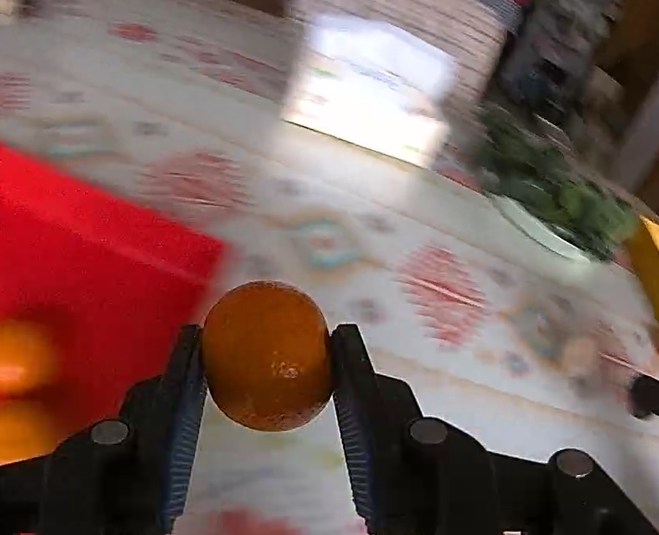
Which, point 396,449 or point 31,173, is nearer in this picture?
point 396,449

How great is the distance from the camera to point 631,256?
53.7 cm

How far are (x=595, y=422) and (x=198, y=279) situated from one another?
0.290 meters

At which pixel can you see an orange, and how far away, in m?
(268,356), 0.104 m

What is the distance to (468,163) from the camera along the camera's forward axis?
50.8 cm

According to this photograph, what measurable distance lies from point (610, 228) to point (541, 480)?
1.551 ft

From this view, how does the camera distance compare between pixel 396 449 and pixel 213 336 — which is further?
pixel 213 336

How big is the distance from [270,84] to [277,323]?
15.71 inches

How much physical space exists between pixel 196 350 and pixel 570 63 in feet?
13.839

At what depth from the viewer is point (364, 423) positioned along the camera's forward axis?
83 millimetres

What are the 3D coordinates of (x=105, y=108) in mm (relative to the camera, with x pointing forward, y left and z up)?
(325, 168, 118)

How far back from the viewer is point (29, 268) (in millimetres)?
209

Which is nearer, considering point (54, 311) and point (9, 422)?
point (9, 422)

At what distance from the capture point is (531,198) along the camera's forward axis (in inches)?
17.24

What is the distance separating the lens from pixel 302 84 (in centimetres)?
37.9

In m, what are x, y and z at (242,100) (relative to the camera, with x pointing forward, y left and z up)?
(0.410, 0.076, 0.148)

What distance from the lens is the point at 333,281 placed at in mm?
299

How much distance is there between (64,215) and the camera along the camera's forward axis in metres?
0.232
